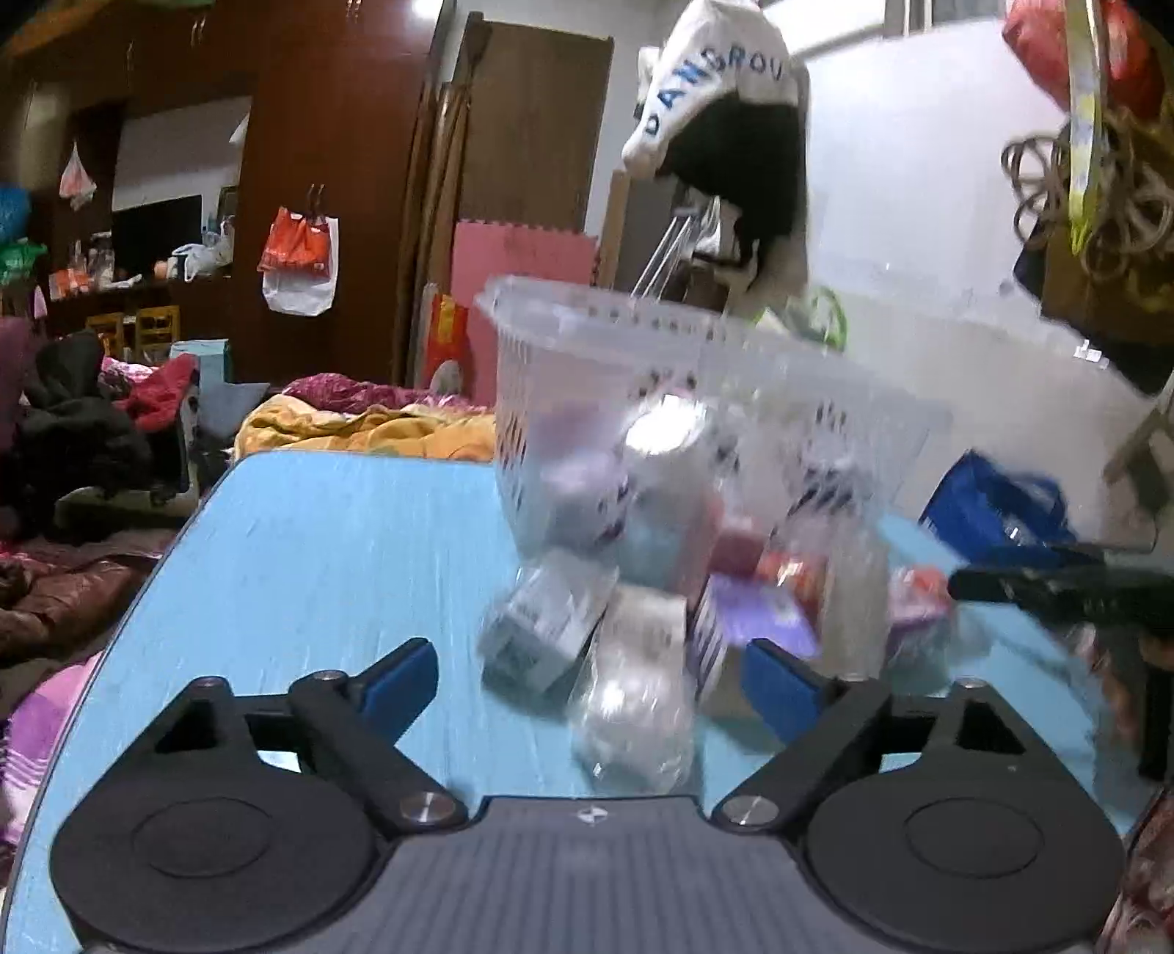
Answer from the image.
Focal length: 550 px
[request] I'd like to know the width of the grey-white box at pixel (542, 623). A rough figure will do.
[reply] Just about 4 cm.
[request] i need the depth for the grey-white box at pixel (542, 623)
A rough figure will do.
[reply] Roughly 19 cm from the viewpoint.
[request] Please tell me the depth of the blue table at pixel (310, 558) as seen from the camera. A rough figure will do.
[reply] It's 24 cm away.
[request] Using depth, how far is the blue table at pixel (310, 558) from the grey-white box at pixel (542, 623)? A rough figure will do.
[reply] The distance is about 13 cm.
